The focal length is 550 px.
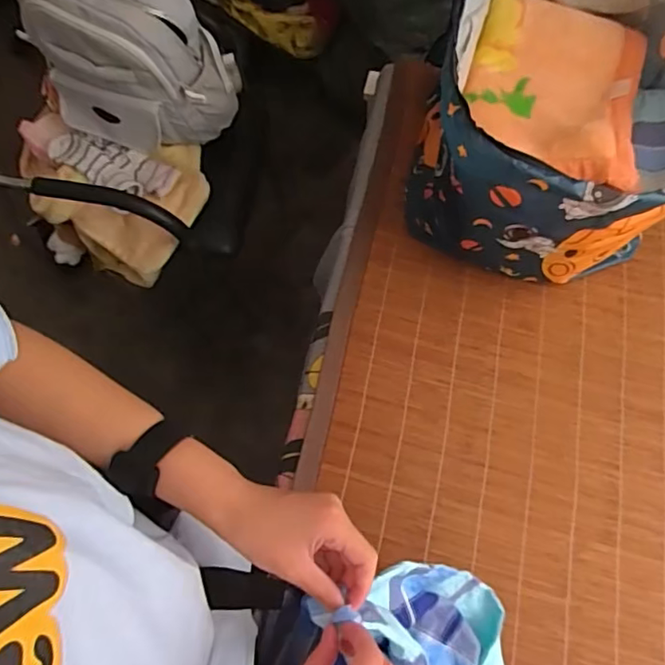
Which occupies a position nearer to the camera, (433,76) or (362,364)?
(362,364)

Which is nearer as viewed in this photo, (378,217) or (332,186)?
(378,217)

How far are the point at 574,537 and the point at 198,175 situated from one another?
3.173 ft

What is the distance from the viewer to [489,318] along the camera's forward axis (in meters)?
0.958

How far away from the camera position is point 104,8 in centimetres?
92.5

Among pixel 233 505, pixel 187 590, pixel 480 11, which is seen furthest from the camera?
pixel 480 11

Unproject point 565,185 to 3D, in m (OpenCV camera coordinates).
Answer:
(0.298, -0.188, 0.682)

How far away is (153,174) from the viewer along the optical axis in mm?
1147

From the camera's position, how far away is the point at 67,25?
37.98 inches

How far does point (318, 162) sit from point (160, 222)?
70.5cm

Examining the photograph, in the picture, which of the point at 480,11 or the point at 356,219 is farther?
the point at 356,219

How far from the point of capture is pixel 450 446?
87.8cm

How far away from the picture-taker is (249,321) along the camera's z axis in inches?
62.41

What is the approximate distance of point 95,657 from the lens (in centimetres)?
29.4

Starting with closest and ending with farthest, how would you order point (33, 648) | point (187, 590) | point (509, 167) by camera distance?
1. point (33, 648)
2. point (187, 590)
3. point (509, 167)

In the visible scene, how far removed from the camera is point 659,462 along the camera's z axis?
2.778 ft

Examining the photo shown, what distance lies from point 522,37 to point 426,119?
0.222 meters

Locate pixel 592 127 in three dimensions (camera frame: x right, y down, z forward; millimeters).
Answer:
(373, -295, 764)

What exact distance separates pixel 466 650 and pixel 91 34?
1.081 m

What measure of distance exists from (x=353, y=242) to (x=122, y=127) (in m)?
0.513

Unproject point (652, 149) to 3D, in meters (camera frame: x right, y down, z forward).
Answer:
(0.524, -0.300, 0.864)

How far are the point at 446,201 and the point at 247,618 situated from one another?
0.621 meters

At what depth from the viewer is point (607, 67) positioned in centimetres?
85.4
